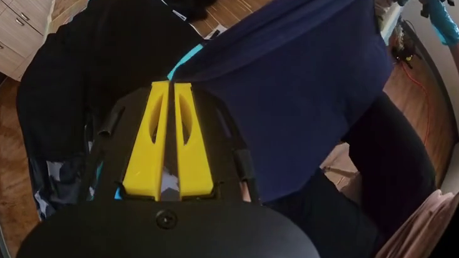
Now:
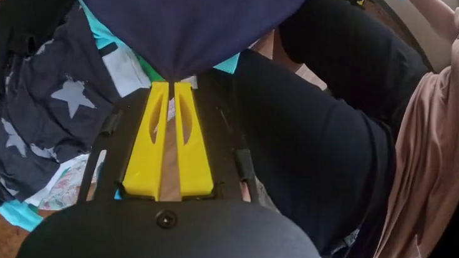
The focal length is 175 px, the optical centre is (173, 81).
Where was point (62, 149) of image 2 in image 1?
hidden
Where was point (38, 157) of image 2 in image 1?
hidden
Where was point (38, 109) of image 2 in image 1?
hidden
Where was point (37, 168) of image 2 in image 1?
hidden
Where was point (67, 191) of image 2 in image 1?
hidden
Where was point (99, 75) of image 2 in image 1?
hidden
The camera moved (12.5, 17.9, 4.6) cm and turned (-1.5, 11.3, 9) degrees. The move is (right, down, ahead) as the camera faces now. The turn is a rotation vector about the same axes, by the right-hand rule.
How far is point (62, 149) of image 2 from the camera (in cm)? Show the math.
Same point in image 1: hidden, so can't triangulate
Depth ≈ 28.7 cm
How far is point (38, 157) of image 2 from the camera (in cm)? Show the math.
Same point in image 1: hidden, so can't triangulate
Depth ≈ 26.7 cm
